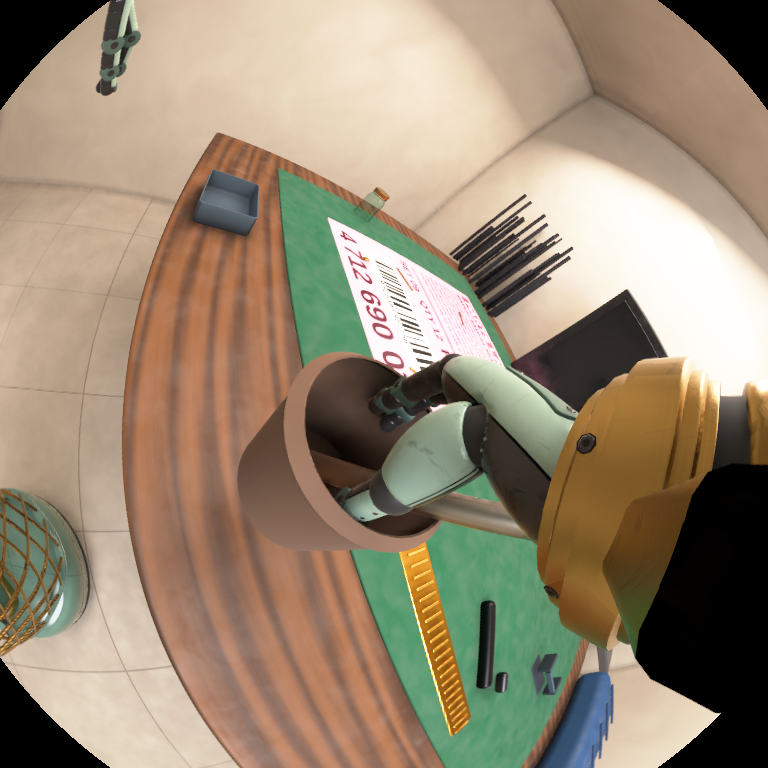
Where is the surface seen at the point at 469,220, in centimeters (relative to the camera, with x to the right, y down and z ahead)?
(59.9, -114.5, 170.3)

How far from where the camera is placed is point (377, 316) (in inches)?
23.04

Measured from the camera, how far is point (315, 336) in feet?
1.411

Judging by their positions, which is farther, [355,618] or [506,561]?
[506,561]

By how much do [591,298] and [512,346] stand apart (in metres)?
0.539

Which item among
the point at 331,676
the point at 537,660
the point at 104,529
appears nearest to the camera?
the point at 331,676

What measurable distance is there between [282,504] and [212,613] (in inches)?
7.56

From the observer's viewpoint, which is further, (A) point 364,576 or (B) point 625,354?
(B) point 625,354

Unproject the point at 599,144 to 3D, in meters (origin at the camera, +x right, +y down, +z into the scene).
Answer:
(1.395, -1.551, 0.975)

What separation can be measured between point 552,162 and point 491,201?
54.9cm

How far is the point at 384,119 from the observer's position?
1144mm

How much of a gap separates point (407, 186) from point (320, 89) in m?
0.930

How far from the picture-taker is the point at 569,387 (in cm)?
99.5

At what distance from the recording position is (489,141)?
1370 mm

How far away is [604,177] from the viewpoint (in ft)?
3.319

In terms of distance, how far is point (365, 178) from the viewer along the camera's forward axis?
4.979ft

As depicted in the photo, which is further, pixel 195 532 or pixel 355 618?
pixel 355 618

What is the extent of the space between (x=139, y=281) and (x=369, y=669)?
1478mm

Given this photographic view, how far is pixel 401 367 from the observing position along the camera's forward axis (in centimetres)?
55.3

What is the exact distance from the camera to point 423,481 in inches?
3.17

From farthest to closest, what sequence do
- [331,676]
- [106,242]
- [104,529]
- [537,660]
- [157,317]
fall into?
[106,242] > [104,529] > [537,660] > [157,317] > [331,676]

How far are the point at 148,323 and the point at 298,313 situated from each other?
23.2 cm

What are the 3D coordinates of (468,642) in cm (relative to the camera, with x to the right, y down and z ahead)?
(13.8, 42.4, 31.4)
